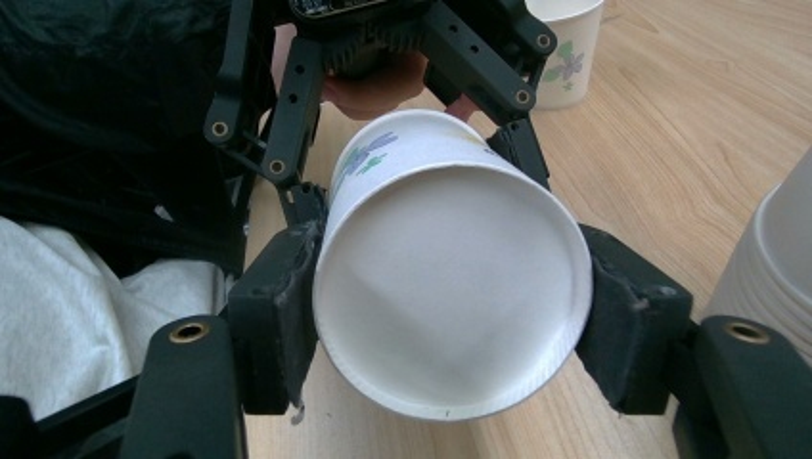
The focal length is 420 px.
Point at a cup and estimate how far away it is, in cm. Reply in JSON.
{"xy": [451, 295], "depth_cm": 7.9}
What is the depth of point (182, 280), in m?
0.323
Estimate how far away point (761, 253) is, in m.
0.129
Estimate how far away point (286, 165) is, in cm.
13.7
